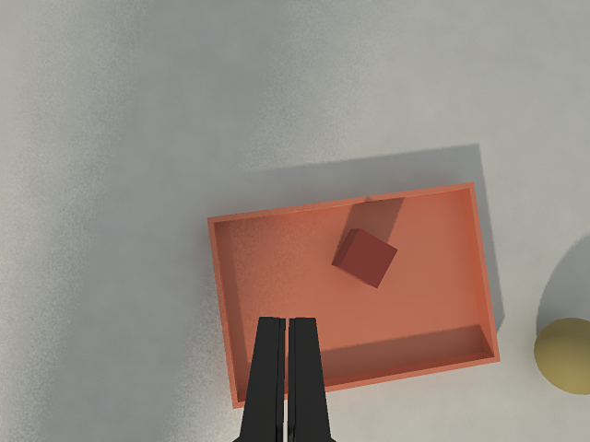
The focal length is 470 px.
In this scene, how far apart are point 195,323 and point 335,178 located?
120 mm

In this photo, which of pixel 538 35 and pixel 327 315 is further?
pixel 538 35

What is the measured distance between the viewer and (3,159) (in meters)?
0.269

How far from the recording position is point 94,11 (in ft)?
0.909

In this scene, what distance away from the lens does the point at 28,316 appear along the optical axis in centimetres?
26.7

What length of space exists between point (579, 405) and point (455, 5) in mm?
267

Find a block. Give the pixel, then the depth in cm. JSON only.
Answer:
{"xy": [364, 257], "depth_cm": 26.0}

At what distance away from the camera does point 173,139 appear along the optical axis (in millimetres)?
279

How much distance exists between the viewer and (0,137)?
0.884ft

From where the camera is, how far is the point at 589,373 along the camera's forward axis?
256 mm

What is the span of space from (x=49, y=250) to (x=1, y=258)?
26 mm

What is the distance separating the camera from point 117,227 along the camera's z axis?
0.274m

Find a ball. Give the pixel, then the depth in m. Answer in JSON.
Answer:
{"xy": [577, 355], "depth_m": 0.258}

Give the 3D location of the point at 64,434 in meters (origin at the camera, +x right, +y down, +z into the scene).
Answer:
(-0.131, 0.121, 0.267)

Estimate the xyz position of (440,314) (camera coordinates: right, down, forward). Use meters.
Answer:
(0.089, 0.057, 0.289)

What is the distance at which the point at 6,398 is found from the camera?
26.5cm

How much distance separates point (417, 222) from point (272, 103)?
114 mm

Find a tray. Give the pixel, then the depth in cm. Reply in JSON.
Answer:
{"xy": [353, 316], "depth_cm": 28.3}

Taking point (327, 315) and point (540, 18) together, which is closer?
point (327, 315)
